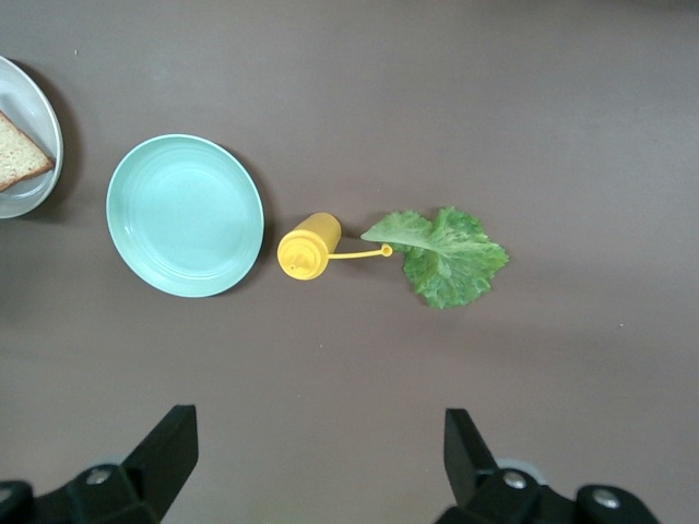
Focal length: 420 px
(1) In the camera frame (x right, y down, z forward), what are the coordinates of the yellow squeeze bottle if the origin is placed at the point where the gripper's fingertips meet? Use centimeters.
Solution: (-2.9, -7.3, 21.3)
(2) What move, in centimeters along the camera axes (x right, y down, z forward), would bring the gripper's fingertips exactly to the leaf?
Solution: (13.0, -6.1, 33.9)
